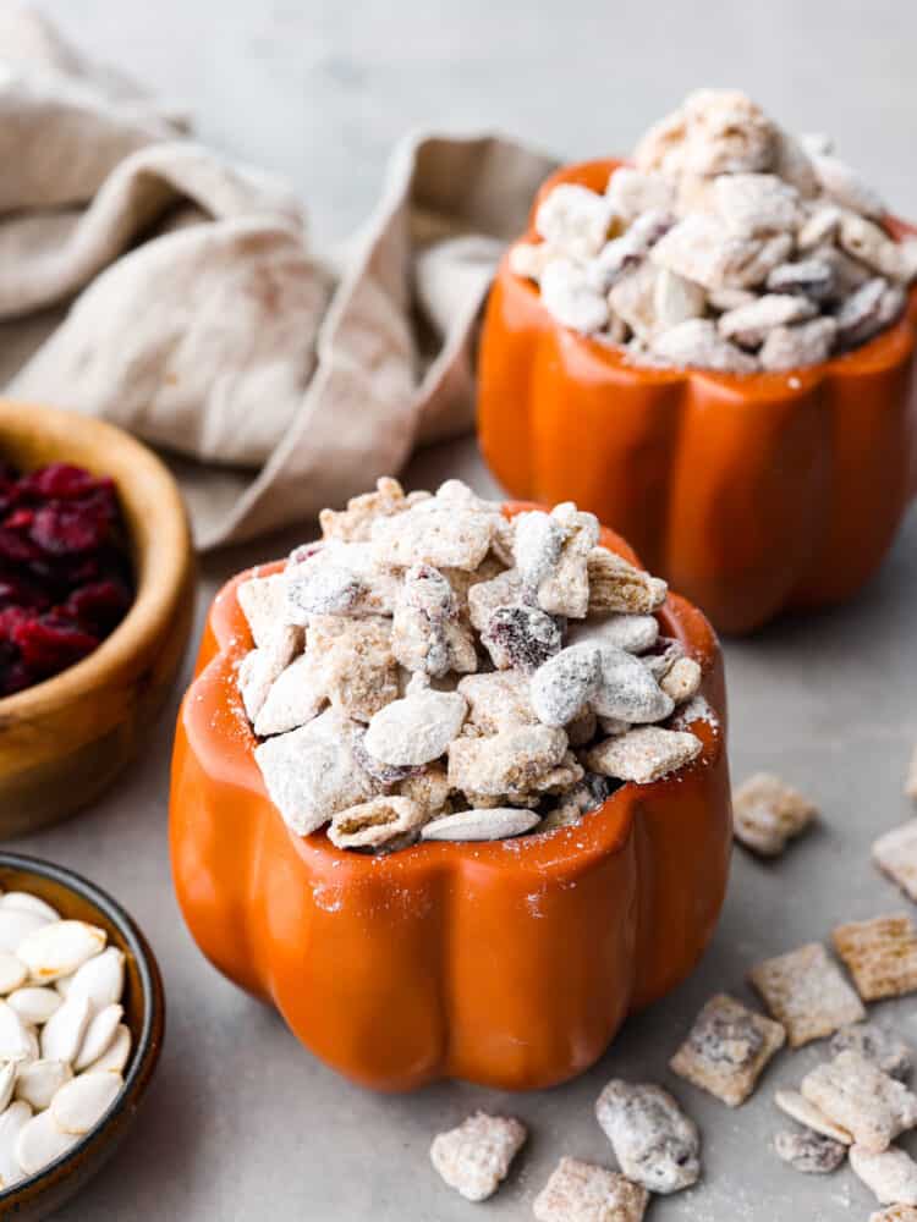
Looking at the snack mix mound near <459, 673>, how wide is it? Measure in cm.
8.6
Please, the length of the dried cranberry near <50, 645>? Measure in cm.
1.8
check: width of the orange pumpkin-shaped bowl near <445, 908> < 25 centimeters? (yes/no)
Yes.
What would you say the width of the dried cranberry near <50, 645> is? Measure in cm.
1.1
